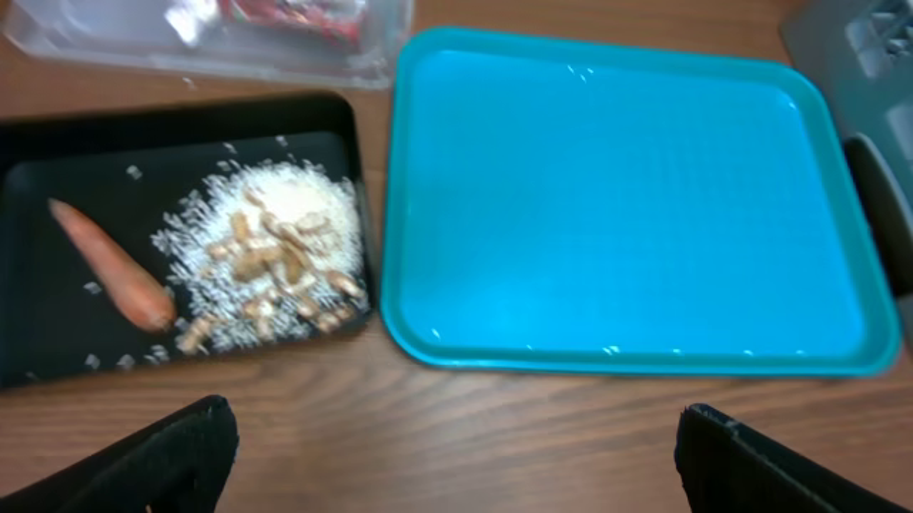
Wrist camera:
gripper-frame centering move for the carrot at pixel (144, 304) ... 20.1 cm to the left / 8.4 cm down
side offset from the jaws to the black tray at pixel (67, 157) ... 29.5 cm to the left
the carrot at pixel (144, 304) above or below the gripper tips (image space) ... above
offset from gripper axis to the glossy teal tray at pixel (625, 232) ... 13.9 cm to the right / 7.9 cm down
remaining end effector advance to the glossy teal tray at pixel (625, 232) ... 28.5 cm
